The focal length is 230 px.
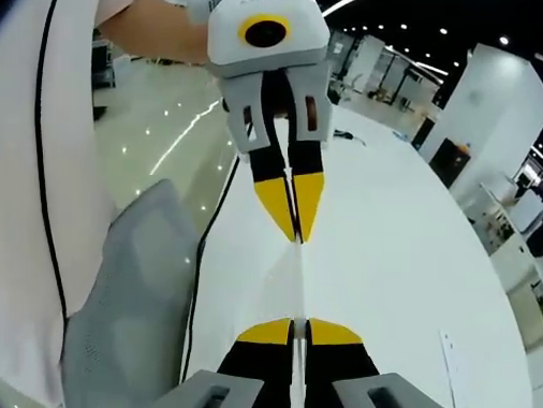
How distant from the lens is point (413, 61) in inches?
157.53

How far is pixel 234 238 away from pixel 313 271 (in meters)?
0.182

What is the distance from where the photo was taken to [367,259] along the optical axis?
0.520 m

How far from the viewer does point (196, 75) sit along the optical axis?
4.304 meters

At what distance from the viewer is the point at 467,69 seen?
184.5 cm

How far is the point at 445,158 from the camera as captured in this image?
2072mm

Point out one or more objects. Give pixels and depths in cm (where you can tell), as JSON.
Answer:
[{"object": "bag", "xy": [297, 283]}, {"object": "table", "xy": [404, 257], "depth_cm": 55.6}, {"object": "grey mesh chair", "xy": [125, 322]}, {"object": "black cable", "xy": [350, 135]}, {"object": "flat white strip", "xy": [449, 359], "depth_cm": 32.3}]

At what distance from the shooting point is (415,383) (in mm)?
283

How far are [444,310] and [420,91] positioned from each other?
5.790 meters

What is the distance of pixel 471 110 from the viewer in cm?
182.1

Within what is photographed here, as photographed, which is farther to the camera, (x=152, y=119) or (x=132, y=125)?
(x=152, y=119)

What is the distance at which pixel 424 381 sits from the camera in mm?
285

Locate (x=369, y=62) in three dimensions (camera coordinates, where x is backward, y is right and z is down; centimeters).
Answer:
(-453.2, 235.9, -362.5)

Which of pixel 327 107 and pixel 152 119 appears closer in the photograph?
pixel 327 107

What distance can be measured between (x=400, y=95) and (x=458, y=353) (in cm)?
600.8

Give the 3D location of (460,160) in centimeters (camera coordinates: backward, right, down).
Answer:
(-188.1, 212.8, -52.6)

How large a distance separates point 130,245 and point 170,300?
113mm

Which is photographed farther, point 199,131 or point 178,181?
point 199,131
